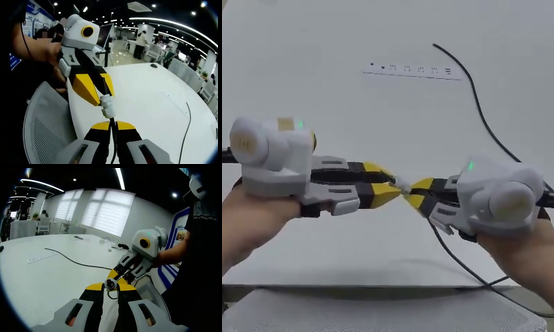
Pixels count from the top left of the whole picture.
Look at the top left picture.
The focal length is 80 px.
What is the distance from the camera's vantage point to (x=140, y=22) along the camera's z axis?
4.24 metres

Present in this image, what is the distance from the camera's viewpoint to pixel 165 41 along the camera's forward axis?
8.053 ft

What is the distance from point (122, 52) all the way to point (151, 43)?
1984mm

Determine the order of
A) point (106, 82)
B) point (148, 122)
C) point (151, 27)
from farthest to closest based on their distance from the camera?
1. point (151, 27)
2. point (148, 122)
3. point (106, 82)

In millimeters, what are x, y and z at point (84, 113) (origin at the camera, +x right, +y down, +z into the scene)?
(-110, 138, 307)

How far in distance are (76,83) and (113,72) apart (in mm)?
538

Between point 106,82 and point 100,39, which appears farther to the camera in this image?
point 100,39

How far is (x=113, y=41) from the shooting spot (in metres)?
5.22

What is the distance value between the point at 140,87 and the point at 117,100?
0.21m

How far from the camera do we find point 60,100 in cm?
29.7

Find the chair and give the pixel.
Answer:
(44, 132)

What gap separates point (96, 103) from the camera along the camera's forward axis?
0.310ft

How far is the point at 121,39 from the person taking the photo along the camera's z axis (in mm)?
5304

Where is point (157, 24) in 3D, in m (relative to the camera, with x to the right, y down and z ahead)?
(3.491, -4.250, 3.735)

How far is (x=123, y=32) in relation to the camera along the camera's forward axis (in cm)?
518.9

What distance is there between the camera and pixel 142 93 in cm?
44.2

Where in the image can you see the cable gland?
[107,106]

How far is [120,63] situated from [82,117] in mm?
2795

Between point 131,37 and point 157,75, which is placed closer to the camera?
point 157,75
